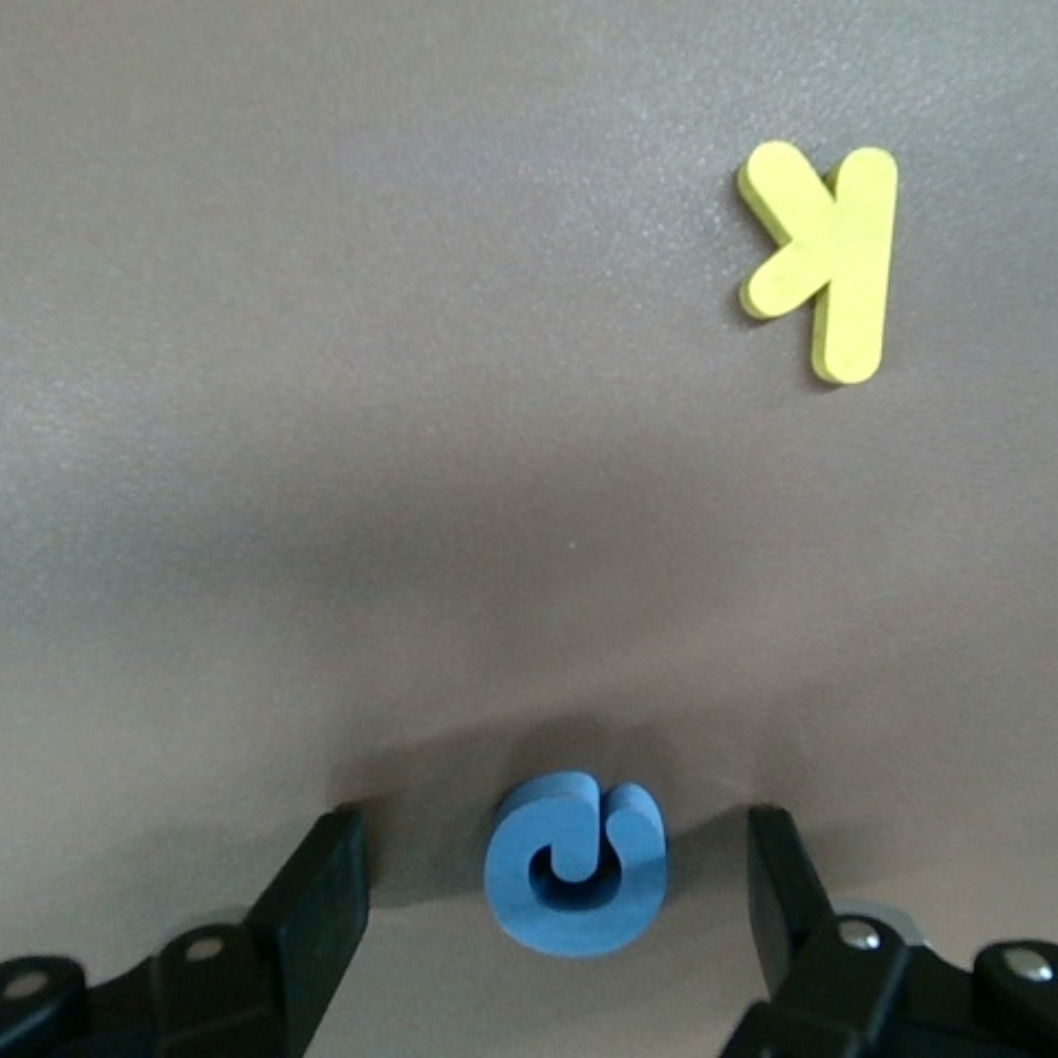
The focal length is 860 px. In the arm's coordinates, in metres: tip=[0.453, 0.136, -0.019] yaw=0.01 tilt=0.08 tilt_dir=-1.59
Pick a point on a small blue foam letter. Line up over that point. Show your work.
Small blue foam letter: pixel (574, 893)
Going straight down, the gripper lands at: (554, 843)
Gap right in the picture ≈ 0.004 m
Gap up in the picture ≈ 0.000 m
Picture right, in the arm's axes = (cos(yaw), sin(yaw)) = (cos(0.01), sin(0.01)) = (1.000, 0.010)
Picture up, in the arm's axes = (-sin(yaw), cos(yaw)) = (-0.010, 1.000)
Move = gap right · picture right + gap up · picture up = 0.004 · (1.000, 0.010) + 0.000 · (-0.010, 1.000) = (0.004, 0.000) m
Target = tip + move = (0.453, 0.136) + (0.004, 0.000) = (0.457, 0.136) m
Length of the move = √(0.004² + 0.000²) = 0.004 m
Lined up to begin with (within 0.02 m)? 0.004 < 0.02, so yes
